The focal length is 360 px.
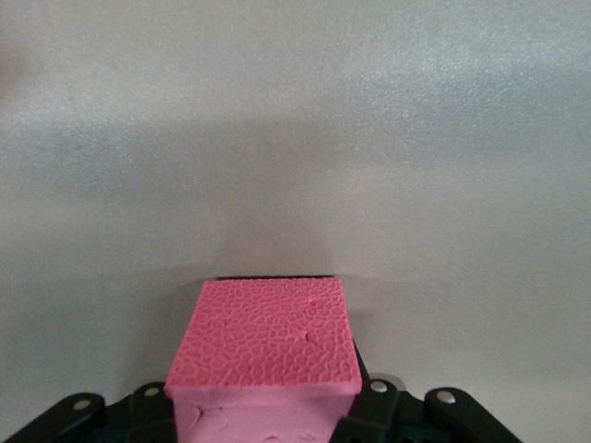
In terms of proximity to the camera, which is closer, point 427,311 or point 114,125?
point 114,125

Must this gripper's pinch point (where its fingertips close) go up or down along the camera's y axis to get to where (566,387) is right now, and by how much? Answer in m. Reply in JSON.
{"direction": "down", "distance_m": 0.023}

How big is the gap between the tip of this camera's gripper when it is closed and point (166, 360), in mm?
55

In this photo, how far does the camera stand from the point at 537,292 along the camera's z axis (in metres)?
0.163

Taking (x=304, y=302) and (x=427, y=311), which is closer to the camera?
(x=304, y=302)

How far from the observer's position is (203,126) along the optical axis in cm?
14.3

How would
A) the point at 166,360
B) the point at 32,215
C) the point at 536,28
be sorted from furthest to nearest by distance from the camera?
the point at 166,360
the point at 32,215
the point at 536,28

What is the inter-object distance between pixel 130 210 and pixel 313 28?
0.105 m

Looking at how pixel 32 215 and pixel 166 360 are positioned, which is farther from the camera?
pixel 166 360

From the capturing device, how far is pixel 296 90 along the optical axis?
0.457ft

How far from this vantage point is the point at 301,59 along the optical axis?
0.136 metres

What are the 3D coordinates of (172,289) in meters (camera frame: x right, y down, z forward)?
(-0.058, 0.030, 0.163)

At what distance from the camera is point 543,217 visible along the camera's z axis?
0.153m

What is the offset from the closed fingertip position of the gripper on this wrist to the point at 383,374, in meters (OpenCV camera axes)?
(0.053, 0.015, 0.012)

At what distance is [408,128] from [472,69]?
0.105 feet

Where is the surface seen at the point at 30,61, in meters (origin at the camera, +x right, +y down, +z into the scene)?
(-0.103, -0.062, 0.137)

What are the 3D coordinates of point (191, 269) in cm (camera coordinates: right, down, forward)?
(-4.8, 2.1, 16.0)

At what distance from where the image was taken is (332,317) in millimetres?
129

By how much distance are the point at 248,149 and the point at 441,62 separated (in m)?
0.082

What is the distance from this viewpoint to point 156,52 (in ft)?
0.445

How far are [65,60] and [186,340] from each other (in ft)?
0.381

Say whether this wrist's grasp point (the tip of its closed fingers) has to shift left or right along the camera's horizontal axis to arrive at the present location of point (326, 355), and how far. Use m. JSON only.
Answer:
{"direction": "right", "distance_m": 0.020}

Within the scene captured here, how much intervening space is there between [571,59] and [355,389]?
0.145 m

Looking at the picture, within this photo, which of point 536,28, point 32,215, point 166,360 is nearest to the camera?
point 536,28

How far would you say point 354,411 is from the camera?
9.9 cm

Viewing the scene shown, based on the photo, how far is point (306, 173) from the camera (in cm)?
14.8
